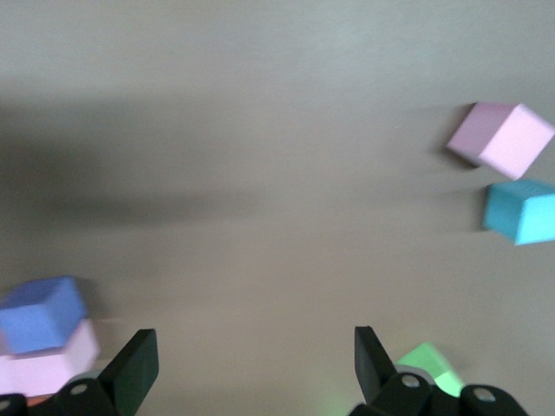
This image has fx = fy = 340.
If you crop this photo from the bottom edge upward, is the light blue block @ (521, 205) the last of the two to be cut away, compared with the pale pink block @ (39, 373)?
yes
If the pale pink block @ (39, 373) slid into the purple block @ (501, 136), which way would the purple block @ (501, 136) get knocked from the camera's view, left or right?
right
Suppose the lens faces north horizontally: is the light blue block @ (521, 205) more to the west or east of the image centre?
east
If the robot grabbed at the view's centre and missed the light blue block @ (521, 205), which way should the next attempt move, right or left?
right
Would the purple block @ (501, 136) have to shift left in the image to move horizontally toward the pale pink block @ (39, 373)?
yes
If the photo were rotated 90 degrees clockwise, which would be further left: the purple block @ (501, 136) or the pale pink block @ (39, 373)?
the pale pink block
